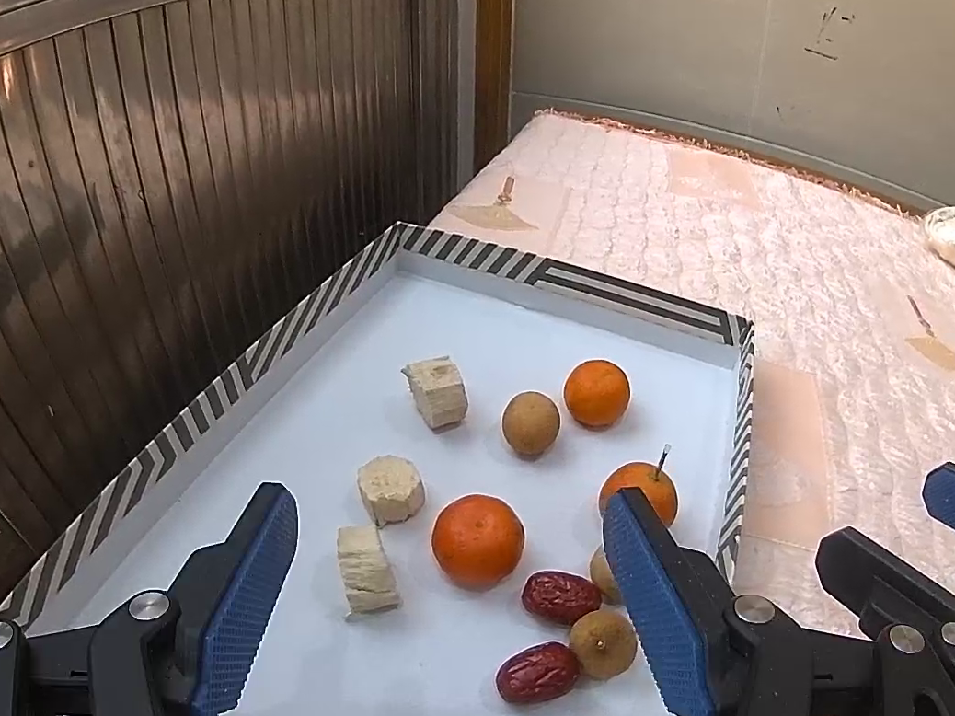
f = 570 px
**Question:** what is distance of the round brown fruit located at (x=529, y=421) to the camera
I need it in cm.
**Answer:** It's about 24.4 cm away.

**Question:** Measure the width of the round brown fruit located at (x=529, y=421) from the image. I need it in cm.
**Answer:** Somewhere near 2.6 cm.

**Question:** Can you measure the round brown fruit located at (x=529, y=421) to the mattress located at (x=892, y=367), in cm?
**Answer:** It's about 28.9 cm.

